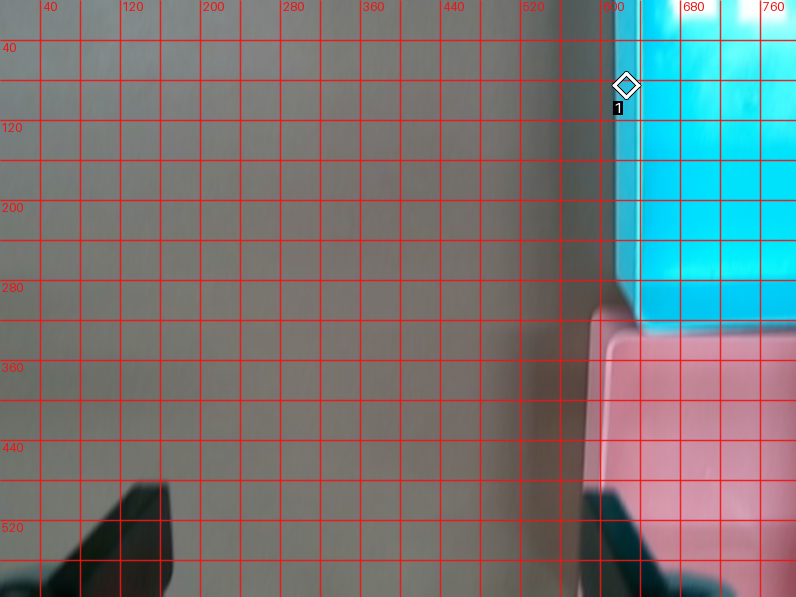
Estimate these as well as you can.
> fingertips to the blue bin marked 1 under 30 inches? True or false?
True.
